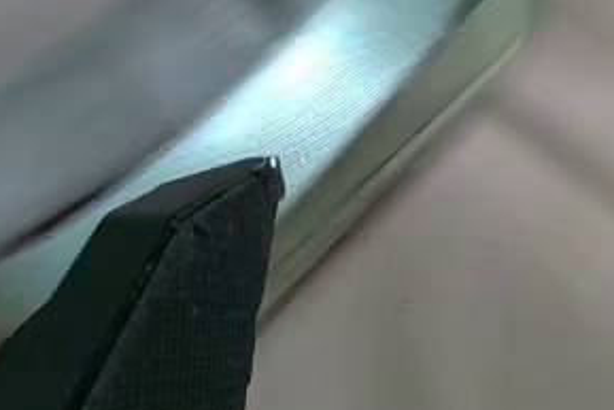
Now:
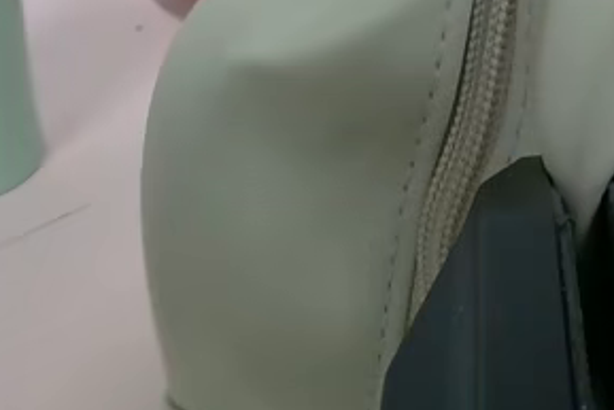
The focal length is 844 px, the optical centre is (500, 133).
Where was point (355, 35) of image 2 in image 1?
out of view
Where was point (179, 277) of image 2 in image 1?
out of view
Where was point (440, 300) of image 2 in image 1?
on the gripper
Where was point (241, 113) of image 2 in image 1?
out of view
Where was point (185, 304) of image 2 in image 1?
out of view
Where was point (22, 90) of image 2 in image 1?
out of view
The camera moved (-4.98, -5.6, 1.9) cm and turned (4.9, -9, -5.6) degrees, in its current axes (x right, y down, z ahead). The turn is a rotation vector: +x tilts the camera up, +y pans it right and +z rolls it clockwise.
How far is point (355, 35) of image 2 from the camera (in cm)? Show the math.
Same point in image 1: out of view, so can't triangulate
Estimated depth ~ 10.8 cm
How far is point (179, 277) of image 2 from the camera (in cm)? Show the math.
Same point in image 1: out of view, so can't triangulate
Estimated depth ~ 12.9 cm
